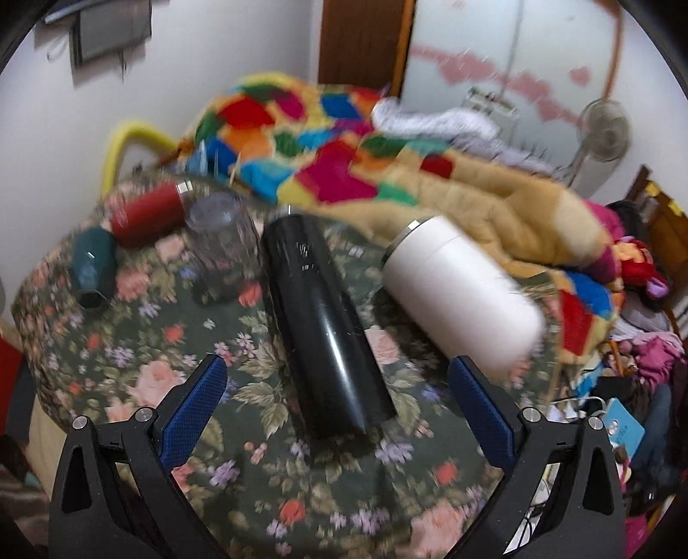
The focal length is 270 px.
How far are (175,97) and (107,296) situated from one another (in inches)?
57.90

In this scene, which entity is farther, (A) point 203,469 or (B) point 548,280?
(B) point 548,280

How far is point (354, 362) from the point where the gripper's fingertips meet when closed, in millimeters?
39

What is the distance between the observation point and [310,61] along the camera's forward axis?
203.2 cm

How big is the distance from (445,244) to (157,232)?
351mm

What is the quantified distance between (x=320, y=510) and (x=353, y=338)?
14.1 centimetres

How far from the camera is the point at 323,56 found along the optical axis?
1.955 metres

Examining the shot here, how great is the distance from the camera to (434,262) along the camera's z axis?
0.630ft

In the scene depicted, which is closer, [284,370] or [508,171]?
[284,370]

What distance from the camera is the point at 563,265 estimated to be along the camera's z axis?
0.420 meters

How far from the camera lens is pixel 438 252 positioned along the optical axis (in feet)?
0.631

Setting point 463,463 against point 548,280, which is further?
point 548,280

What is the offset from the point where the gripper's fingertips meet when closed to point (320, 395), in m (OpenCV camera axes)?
(-0.011, 0.032, 0.026)

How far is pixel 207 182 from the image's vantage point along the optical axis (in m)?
0.505

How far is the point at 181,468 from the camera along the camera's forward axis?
155mm

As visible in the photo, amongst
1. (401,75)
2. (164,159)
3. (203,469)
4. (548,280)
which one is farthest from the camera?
(401,75)

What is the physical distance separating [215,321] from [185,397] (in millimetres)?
174

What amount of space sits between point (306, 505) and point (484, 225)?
522 millimetres

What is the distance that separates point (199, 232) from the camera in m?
0.197

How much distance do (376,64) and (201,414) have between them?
2821 millimetres

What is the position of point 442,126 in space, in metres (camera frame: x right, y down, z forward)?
(0.332, -0.492, 0.672)

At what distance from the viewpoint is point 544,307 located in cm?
31.4

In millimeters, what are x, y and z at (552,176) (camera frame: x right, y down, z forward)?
(574, -286, 485)

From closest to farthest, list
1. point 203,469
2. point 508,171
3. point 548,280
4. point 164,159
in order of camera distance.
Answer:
1. point 203,469
2. point 548,280
3. point 508,171
4. point 164,159

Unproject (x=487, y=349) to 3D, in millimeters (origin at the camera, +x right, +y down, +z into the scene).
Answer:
(109, 47, 164)

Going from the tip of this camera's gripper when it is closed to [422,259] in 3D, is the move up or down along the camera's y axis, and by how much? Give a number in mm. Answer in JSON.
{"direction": "up", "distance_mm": 56}

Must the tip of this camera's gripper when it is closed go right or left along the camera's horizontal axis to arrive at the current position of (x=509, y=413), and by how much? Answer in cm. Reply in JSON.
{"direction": "right", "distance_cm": 5.7}
